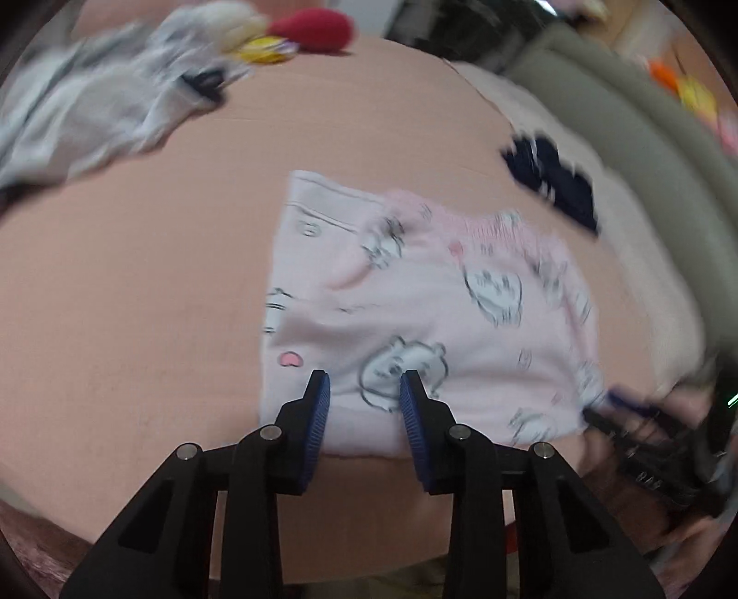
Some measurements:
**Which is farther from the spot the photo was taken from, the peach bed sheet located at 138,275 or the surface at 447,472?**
the peach bed sheet located at 138,275

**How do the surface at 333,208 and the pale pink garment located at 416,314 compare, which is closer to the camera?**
the pale pink garment located at 416,314

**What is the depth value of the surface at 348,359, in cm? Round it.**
approx. 13 cm

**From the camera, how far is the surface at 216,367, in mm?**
approx. 123 mm

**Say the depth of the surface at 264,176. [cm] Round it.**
approx. 19 cm

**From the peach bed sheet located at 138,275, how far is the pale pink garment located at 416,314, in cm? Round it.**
approx. 16 cm

